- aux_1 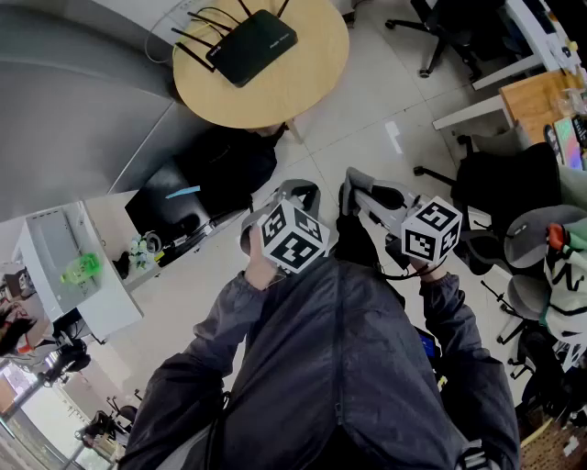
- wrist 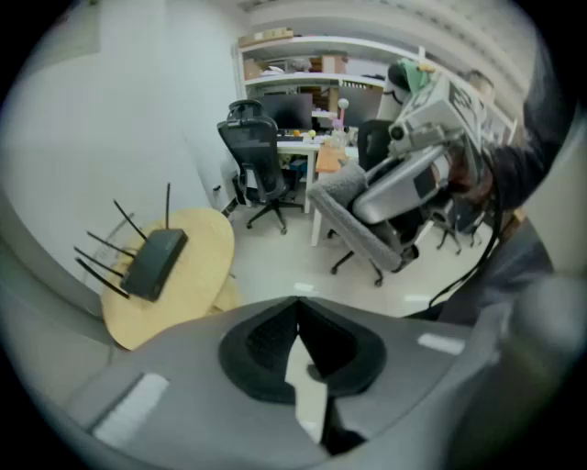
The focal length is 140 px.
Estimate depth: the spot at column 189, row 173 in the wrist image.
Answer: Roughly 73.2 centimetres.
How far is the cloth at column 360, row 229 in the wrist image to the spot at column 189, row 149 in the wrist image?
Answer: Best guess: 105.5 centimetres.
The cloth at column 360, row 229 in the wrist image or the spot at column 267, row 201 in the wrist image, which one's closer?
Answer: It looks like the cloth at column 360, row 229 in the wrist image is nearer.
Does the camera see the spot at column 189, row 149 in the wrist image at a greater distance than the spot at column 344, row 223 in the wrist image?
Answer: yep
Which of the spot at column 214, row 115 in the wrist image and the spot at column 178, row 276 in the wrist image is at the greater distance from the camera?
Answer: The spot at column 214, row 115 in the wrist image is more distant.
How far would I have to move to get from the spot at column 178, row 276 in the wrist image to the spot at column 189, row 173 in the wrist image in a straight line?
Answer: My estimate is 73.8 centimetres.
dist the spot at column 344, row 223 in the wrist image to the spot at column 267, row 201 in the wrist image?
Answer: Approximately 111.4 centimetres.
